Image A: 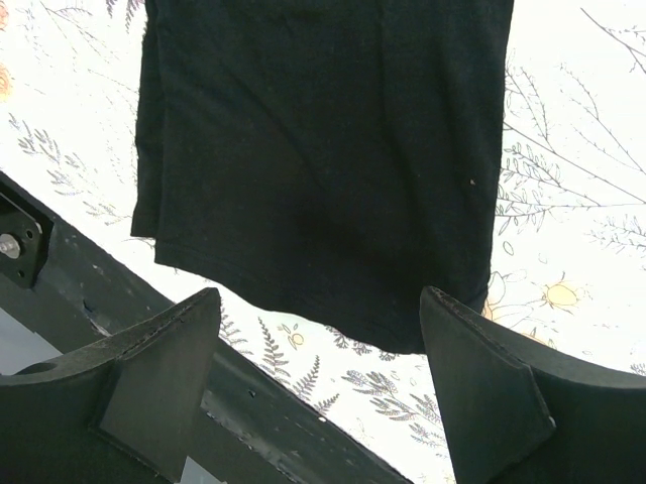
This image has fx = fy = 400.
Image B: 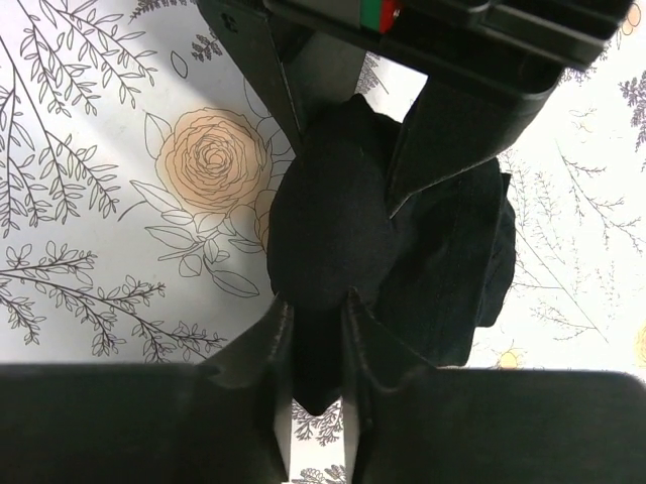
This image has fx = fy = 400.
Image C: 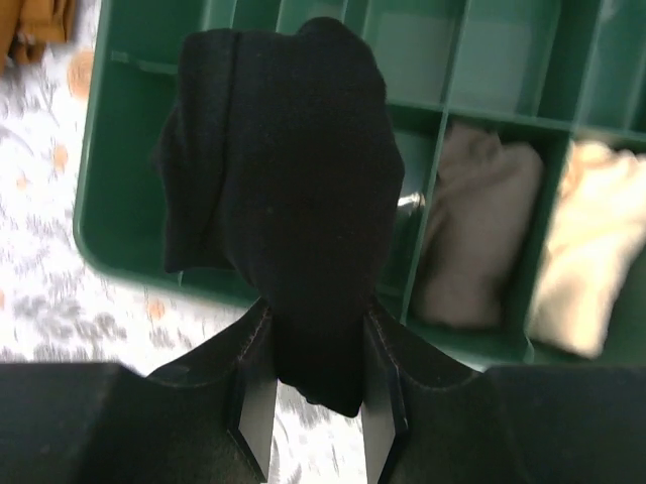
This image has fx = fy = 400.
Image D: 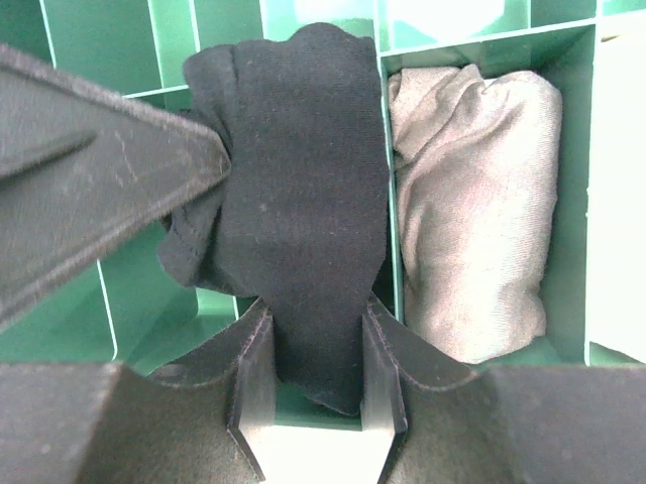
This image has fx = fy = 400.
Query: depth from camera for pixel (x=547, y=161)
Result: approximately 0.134m
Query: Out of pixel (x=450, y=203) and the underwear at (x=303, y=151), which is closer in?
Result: the underwear at (x=303, y=151)
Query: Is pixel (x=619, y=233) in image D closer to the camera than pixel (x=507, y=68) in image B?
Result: no
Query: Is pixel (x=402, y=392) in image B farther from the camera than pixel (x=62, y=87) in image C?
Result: no
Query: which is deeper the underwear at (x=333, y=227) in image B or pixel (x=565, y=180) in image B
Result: pixel (x=565, y=180) in image B
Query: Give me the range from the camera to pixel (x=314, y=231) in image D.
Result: approximately 0.105m
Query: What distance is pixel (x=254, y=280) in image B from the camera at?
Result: approximately 0.162m
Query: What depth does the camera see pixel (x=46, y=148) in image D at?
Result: approximately 0.076m
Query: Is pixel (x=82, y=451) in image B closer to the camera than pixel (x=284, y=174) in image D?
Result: yes
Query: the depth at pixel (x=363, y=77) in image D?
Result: approximately 0.102m
